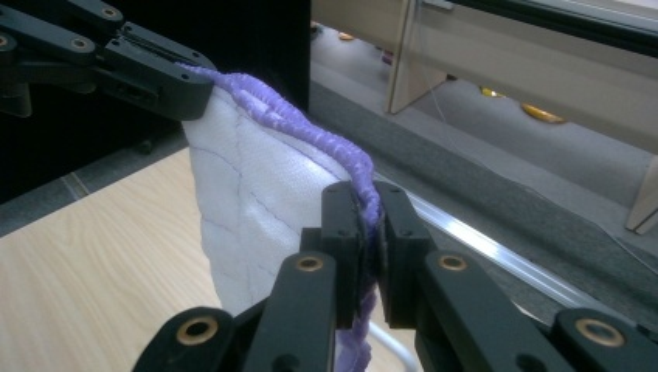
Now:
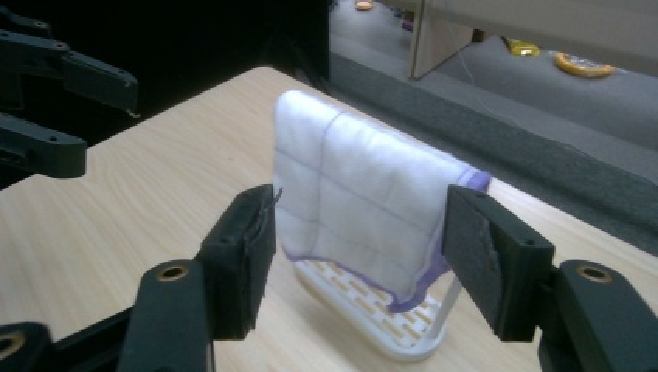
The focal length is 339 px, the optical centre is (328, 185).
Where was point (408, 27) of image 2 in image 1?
[388, 60]
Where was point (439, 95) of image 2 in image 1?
[414, 131]
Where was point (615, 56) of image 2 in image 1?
[569, 112]
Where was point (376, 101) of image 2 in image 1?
[353, 134]
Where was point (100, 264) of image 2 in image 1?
[72, 337]
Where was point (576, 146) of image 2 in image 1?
[536, 189]
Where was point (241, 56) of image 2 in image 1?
hidden
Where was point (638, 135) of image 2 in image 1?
[590, 181]
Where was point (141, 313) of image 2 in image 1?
on the gripper
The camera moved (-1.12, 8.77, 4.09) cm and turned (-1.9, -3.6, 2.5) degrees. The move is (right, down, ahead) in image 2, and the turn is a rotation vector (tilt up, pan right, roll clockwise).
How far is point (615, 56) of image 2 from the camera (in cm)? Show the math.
In image 1: (569, 112)
Lens distortion: small
Corrected for the turn = (569, 112) rotated by (1.9, 3.6, -2.5) degrees = (601, 85)
Disparity in y = 85 - 56 = 29 px
Pixels from centre = 85 - 185 = -100 px
Depth = (focal length * move down - pixels from centre * move ahead) / disparity = (339 * 8.77 - (-100) * 4.09) / 29 = (2973.03 - (-409)) / 29 = 3382.03 / 29 = 116.6 cm
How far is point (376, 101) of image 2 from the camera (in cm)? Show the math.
In image 1: (353, 134)
Lens distortion: small
Corrected for the turn = (353, 134) rotated by (1.9, 3.6, -2.5) degrees = (372, 121)
Disparity in y = 121 - 101 = 20 px
Pixels from centre = 121 - 185 = -64 px
Depth = (focal length * move down - pixels from centre * move ahead) / disparity = (339 * 8.77 - (-64) * 4.09) / 20 = (2973.03 - (-261.76)) / 20 = 3234.79 / 20 = 161.7 cm
